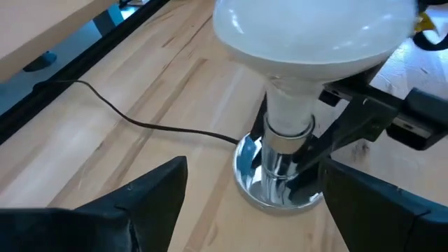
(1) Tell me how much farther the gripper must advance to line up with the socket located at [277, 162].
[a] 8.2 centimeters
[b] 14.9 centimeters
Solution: a
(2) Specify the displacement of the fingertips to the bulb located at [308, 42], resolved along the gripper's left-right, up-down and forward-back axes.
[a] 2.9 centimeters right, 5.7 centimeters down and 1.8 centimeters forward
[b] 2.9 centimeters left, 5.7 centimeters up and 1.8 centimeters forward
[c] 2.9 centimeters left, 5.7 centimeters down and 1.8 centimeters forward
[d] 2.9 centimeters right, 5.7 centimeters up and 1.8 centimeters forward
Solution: d
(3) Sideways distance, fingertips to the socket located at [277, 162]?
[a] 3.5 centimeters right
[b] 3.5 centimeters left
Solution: a
